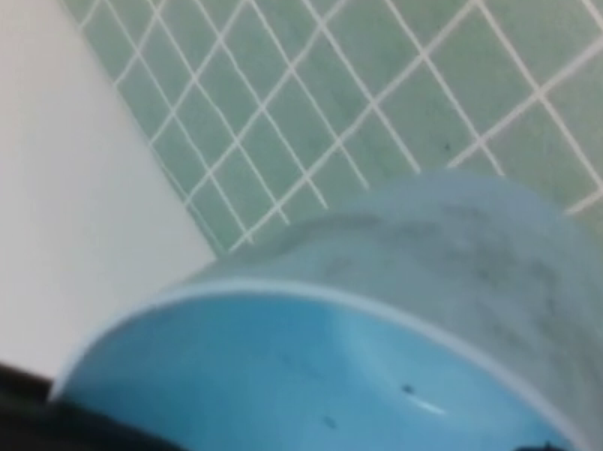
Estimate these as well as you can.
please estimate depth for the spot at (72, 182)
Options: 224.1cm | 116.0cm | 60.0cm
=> 60.0cm
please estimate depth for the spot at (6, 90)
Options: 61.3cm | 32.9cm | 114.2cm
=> 61.3cm
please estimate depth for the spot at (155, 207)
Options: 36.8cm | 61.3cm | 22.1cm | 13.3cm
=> 61.3cm
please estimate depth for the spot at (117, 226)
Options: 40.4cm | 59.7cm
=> 59.7cm
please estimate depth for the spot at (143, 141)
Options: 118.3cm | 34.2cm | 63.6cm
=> 63.6cm
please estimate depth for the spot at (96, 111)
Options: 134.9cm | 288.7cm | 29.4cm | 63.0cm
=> 63.0cm
